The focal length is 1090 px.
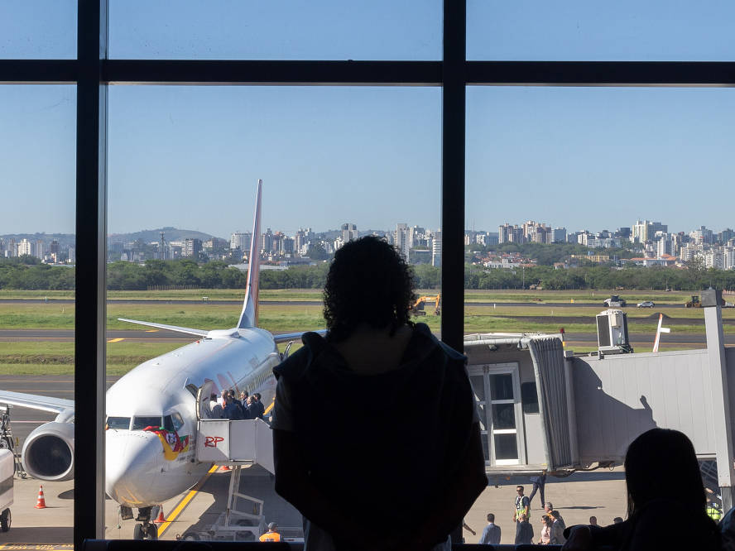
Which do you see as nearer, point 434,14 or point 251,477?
point 434,14

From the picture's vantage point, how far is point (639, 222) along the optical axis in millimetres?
4012

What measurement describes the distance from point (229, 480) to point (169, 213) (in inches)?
59.8

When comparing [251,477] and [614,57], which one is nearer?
[614,57]

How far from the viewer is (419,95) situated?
150 inches

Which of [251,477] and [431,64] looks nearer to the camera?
[431,64]

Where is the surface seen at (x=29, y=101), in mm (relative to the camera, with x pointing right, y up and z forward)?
(-1199, 618, 3828)

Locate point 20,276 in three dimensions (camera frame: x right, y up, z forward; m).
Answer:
(-1.25, 0.00, 3.90)

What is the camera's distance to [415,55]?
379 cm

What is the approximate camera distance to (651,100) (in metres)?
3.90

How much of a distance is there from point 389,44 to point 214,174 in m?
0.79

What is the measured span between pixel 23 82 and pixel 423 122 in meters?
1.41

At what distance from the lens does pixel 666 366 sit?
13.6ft

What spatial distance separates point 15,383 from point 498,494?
73.4 inches

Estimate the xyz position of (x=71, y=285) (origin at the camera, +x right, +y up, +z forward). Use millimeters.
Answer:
(-1033, -35, 3778)

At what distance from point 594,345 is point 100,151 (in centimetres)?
203

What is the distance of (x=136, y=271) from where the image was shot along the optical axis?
392cm

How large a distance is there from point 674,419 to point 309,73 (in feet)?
6.11

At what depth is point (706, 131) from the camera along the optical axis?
155 inches

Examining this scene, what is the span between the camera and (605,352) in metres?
4.31

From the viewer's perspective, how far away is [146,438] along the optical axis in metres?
7.64
